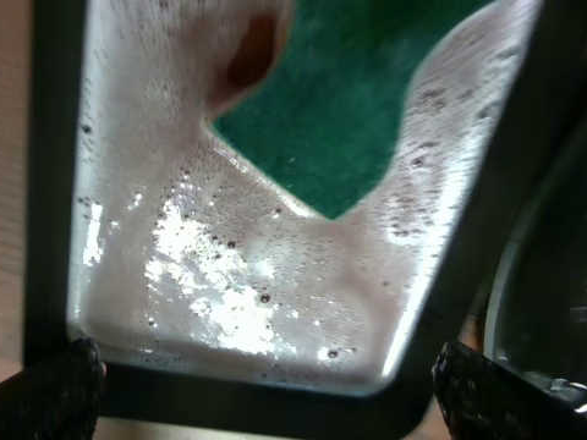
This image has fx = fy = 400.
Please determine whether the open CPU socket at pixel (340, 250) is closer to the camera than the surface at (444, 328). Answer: I can't find the open CPU socket in this picture.
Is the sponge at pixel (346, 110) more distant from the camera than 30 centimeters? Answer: nope
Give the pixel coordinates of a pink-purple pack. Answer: This photo doesn't show any pink-purple pack.
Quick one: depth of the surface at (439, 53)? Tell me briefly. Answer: It's 16.6 centimeters away.
